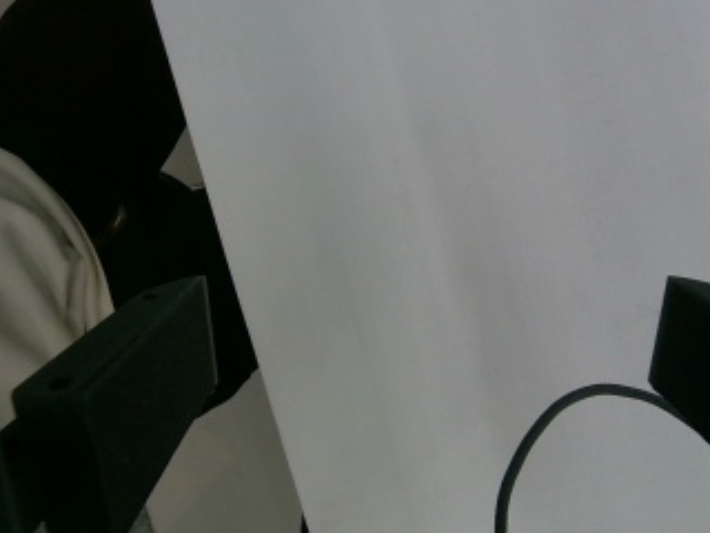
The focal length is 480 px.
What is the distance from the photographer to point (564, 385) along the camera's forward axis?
0.810ft

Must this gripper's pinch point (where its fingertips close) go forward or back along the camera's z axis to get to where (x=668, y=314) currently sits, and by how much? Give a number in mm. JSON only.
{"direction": "back", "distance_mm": 23}

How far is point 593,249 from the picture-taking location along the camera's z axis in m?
0.239

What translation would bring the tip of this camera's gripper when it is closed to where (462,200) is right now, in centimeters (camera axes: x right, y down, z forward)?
(4.1, -4.1, 14.0)

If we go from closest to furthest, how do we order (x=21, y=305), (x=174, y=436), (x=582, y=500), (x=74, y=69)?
(x=174, y=436) < (x=582, y=500) < (x=21, y=305) < (x=74, y=69)

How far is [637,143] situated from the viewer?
0.232 meters

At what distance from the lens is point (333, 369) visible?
273 mm

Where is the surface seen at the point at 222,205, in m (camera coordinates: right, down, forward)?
(-0.075, -0.035, 0.280)

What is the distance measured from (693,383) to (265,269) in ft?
0.739

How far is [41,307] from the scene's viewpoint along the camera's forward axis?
0.398 m

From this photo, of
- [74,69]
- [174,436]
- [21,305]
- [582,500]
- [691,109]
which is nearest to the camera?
[174,436]

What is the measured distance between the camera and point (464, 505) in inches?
10.32

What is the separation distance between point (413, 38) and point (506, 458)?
0.230m

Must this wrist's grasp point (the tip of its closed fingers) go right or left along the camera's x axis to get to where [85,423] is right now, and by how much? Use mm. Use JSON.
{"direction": "left", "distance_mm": 49}

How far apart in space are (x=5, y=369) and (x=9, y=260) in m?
0.084

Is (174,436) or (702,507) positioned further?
(702,507)

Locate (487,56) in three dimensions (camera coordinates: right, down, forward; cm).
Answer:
(6.8, -10.8, 24.4)

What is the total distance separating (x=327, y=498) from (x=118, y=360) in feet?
0.800

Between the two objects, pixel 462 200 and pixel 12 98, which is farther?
pixel 12 98

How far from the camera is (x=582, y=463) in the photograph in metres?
0.247

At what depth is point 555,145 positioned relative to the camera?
0.240 m

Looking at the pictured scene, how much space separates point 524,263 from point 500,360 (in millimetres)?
54

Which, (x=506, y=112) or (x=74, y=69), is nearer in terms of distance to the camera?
(x=506, y=112)

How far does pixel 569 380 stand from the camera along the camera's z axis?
246 millimetres

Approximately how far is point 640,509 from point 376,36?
286mm

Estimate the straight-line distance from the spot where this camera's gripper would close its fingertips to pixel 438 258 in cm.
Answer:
14.8

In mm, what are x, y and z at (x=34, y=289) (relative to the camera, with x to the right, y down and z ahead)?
(-254, 19, 398)
